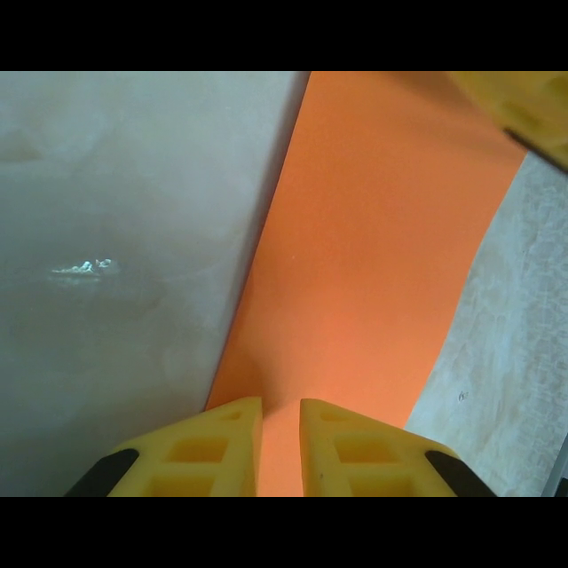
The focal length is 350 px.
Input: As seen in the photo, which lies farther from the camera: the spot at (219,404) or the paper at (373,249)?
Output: paper at (373,249)
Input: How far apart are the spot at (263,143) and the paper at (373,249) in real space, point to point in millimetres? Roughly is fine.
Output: 55
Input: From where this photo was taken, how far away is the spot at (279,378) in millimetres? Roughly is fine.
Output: 99
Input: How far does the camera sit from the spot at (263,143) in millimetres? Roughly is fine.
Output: 92
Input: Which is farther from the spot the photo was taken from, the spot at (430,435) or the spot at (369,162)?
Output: spot at (430,435)
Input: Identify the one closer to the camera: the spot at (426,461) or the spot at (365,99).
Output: spot at (426,461)
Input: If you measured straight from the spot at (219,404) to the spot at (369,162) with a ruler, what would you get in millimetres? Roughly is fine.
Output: 89
